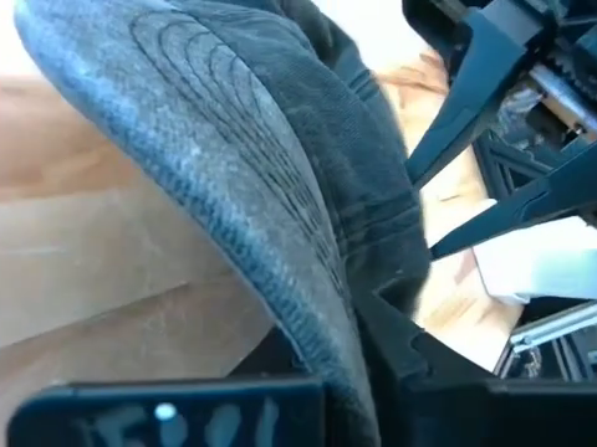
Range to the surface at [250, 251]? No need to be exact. 7 cm
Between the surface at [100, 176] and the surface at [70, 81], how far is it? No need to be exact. 8 cm
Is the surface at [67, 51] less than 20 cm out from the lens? yes
